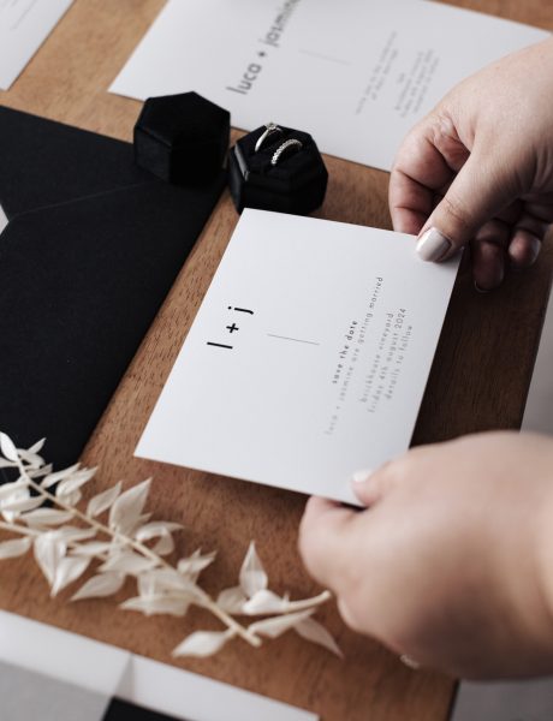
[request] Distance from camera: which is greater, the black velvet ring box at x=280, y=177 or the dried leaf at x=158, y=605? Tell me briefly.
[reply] It's the black velvet ring box.
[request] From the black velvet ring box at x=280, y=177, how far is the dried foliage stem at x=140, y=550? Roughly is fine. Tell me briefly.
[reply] Roughly 0.20 meters in a straight line.
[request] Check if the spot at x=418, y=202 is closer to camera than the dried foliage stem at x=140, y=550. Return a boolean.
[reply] False
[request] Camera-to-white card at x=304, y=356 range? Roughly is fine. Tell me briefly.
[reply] Somewhere near 0.60 meters.
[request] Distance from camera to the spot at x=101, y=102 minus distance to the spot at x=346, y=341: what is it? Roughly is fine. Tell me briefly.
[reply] Just about 0.12 meters.
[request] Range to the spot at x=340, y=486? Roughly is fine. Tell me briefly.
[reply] Maybe 0.56 meters.
